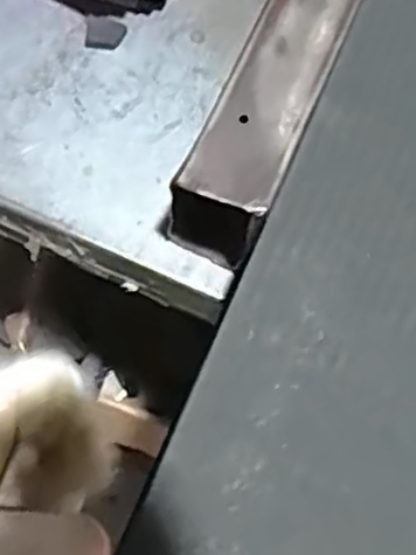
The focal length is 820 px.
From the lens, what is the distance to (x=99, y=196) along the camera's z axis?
41.1 centimetres

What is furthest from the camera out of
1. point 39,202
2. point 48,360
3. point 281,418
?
point 39,202

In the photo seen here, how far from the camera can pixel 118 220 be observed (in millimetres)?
411

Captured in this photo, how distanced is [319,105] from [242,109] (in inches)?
1.44

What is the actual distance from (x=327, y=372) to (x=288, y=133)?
98 millimetres

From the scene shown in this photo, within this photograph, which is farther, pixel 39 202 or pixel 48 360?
pixel 39 202

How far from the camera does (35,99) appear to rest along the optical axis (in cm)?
42.0

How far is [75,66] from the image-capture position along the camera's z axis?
427 millimetres

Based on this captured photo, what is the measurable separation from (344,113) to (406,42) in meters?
0.046

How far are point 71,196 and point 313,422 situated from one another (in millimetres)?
166

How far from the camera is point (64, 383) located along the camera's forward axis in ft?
0.974

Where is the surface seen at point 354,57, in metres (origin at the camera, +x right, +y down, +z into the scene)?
(0.065, -0.098, 0.362)

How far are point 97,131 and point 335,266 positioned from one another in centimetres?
15.1

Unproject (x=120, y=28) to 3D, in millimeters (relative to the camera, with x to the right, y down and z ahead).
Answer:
(-47, -136, 432)

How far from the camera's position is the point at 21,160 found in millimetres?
411

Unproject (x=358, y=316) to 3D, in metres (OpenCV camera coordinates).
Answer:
(0.060, 0.015, 0.341)

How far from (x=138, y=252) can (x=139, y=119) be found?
7.2cm

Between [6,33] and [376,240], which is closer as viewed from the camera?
[376,240]

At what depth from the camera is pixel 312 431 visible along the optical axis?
329mm

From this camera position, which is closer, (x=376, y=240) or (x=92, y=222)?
(x=376, y=240)

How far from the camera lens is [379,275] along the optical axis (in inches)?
13.64

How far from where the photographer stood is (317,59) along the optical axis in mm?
355

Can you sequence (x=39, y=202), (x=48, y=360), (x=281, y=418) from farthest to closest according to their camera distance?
(x=39, y=202) → (x=281, y=418) → (x=48, y=360)
